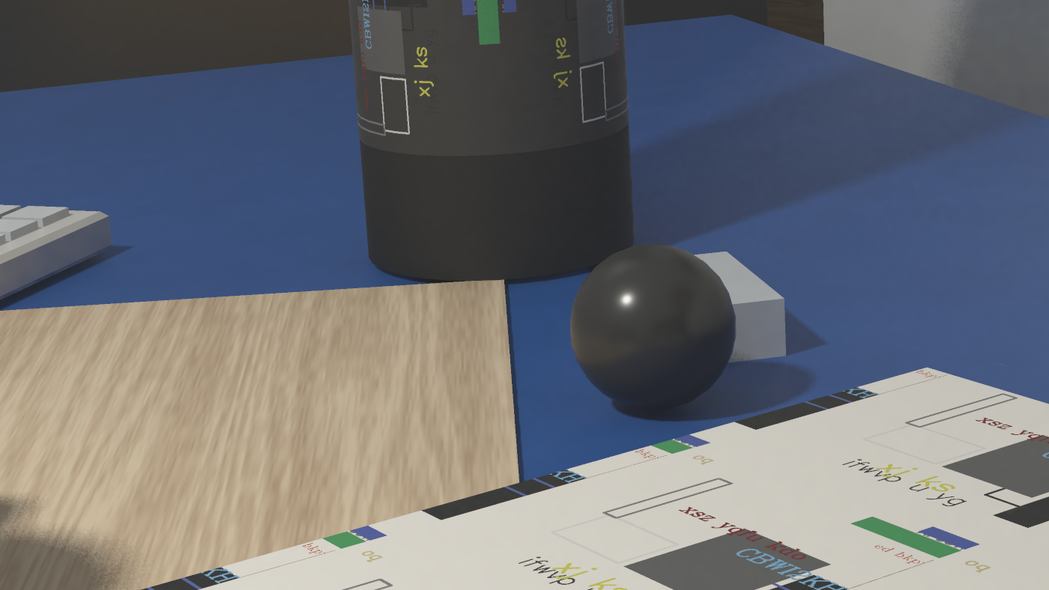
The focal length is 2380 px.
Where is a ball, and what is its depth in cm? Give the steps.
Position in the image: (653, 327)
Endpoints: (628, 248), (677, 405)
Apparent size = √((677 - 628)² + (405 - 248)²) = 164 px
Physical size ≈ 4.2 cm
Distance = focal length · physical size / apparent size = 2380 · 4.2 / 164 = 61.0 cm
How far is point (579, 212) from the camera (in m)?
0.75
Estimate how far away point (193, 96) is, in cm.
111.1
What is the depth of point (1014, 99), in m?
1.09
